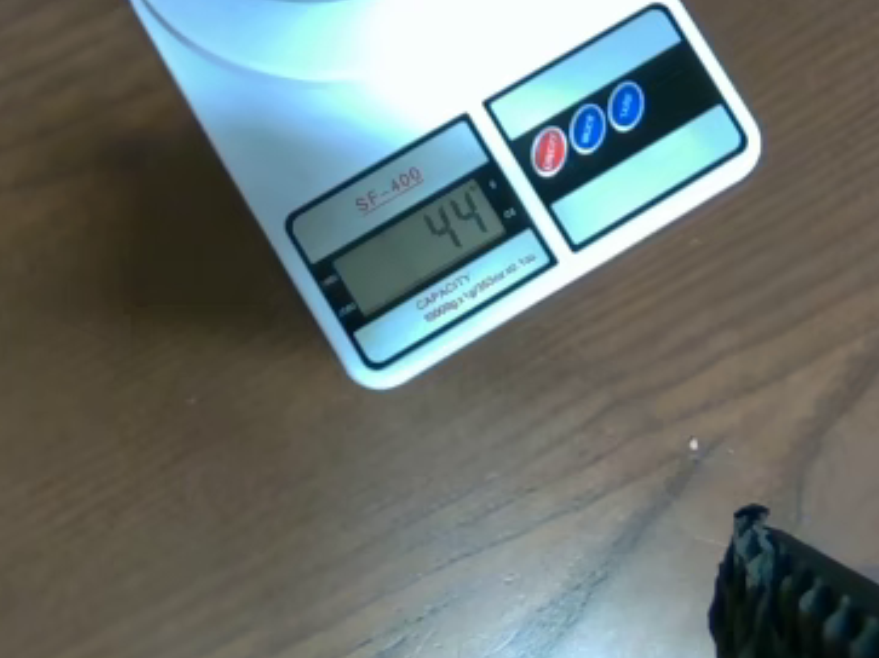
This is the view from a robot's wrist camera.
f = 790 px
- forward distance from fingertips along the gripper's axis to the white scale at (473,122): 7in
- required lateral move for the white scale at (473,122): right
